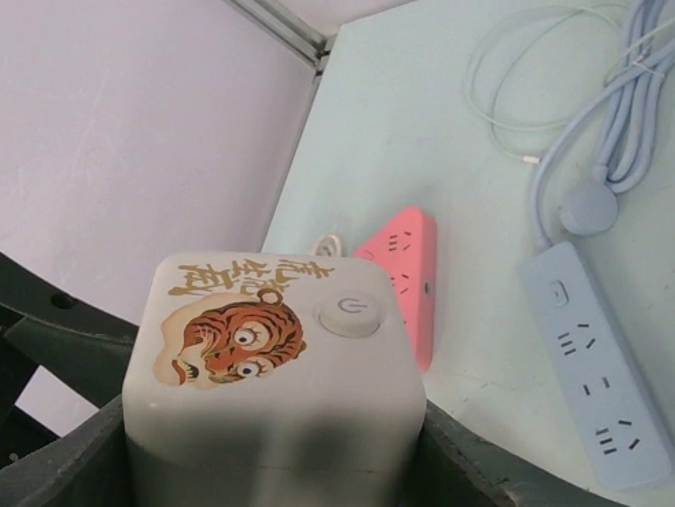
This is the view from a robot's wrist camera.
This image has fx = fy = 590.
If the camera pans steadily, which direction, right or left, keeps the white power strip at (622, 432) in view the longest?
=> right
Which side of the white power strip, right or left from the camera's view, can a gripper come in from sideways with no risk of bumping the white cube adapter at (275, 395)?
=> right
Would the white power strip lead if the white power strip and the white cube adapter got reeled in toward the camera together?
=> no
